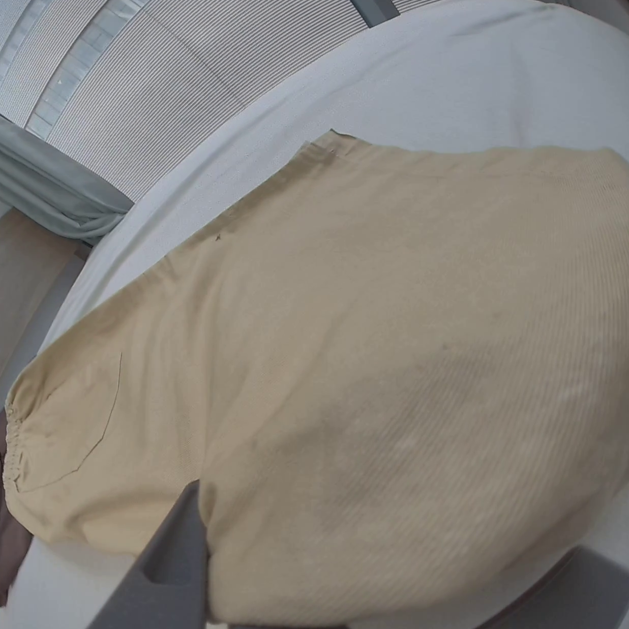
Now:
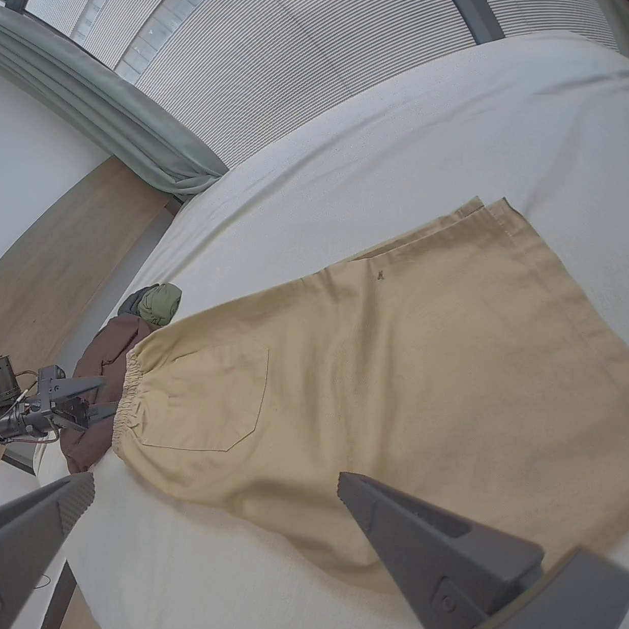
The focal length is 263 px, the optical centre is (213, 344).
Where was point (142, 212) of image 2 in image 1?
[48, 263]
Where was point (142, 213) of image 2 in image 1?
[49, 264]
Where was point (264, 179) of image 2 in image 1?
[161, 201]
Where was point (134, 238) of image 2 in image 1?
[43, 293]
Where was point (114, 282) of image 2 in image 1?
[26, 346]
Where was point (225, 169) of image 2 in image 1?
[131, 203]
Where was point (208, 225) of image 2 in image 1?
[108, 265]
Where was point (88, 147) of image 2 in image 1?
out of view
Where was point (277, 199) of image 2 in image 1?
[171, 216]
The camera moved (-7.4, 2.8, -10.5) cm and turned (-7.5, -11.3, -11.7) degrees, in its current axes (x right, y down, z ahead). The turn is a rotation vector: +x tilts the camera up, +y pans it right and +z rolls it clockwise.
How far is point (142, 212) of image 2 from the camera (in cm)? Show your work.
In image 1: (48, 263)
Lens distortion: too large to triangulate
Depth ≈ 119.9 cm
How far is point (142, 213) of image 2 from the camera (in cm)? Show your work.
In image 1: (49, 264)
Lens distortion: too large to triangulate
Depth ≈ 119.8 cm
